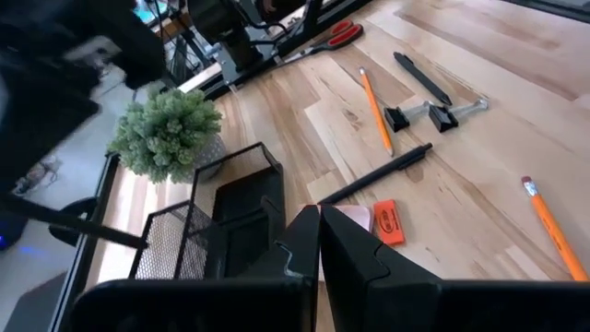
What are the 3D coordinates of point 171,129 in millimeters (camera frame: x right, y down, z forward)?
(-163, -51, 388)

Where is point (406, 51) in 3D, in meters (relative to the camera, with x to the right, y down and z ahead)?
(0.164, -0.176, 0.445)

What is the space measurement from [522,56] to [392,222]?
0.255m

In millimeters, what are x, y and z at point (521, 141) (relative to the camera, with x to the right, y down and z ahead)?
(212, -25, 280)

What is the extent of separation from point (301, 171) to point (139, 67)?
0.774ft

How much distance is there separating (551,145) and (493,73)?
0.120m

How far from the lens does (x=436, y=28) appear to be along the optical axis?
0.447 metres

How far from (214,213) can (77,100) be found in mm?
260

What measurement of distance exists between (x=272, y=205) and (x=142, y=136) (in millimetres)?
196

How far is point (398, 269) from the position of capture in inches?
2.42

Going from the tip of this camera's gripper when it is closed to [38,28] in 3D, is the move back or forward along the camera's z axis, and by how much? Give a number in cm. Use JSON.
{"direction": "forward", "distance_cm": 4.9}

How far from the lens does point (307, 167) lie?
0.388 metres

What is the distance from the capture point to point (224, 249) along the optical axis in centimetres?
33.1

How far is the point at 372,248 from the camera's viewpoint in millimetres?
71

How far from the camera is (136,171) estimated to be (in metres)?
0.400

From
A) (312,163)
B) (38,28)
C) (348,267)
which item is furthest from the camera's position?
(312,163)

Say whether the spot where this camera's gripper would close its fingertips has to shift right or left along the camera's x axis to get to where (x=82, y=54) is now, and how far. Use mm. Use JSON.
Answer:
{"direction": "left", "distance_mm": 135}

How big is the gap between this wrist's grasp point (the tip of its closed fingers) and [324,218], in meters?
0.019

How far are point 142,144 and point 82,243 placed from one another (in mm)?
237

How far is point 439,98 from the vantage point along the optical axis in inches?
13.90

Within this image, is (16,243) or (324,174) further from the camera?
(16,243)

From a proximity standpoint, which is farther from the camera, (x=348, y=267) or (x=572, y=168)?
(x=572, y=168)

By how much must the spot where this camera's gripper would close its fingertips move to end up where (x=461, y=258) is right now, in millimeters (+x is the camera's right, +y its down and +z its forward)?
(124, 55, 133)

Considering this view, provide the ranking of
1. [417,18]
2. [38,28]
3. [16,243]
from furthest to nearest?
[16,243]
[417,18]
[38,28]

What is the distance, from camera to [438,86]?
0.372 meters

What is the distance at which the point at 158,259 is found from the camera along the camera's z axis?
0.908 ft

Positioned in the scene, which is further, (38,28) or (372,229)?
(372,229)
